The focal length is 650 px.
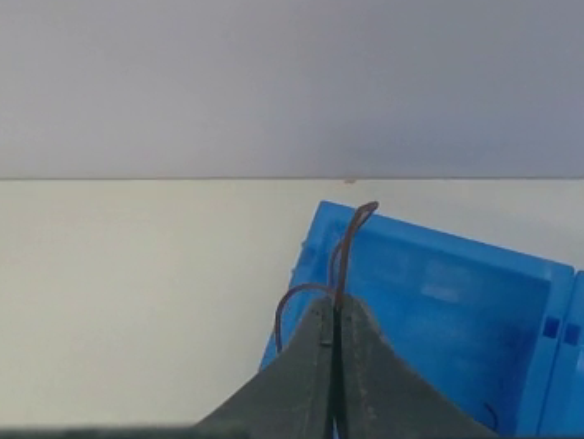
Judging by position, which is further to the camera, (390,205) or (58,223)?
(58,223)

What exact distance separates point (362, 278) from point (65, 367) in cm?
24.0

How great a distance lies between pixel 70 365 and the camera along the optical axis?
1.656 feet

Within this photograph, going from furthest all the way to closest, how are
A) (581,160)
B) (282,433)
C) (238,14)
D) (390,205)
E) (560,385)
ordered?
(390,205), (581,160), (238,14), (560,385), (282,433)

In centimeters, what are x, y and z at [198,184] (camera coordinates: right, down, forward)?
(-7.6, -2.9, 54.2)

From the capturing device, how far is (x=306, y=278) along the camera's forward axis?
0.378m

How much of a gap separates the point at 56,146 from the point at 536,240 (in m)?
0.373

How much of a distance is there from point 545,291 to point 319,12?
19.6 cm

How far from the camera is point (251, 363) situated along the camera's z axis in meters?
0.474

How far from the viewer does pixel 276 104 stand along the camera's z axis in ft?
1.395

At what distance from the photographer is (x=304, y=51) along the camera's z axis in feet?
1.222

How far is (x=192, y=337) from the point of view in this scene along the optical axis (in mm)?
492

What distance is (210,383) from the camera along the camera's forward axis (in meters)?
0.475

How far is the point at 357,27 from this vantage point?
0.348 m

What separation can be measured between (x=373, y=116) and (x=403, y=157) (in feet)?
0.195

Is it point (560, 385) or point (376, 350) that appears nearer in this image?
point (376, 350)

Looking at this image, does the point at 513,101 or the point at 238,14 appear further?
the point at 513,101

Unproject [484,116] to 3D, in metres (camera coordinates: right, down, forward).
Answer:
(0.125, -0.067, 0.410)

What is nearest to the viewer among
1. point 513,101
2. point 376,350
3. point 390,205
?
point 376,350

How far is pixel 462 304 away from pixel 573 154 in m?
0.134

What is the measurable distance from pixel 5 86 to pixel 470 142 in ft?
1.033

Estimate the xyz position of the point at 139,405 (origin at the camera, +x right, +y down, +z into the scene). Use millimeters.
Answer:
(-111, 137, 481)

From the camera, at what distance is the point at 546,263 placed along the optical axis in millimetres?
343
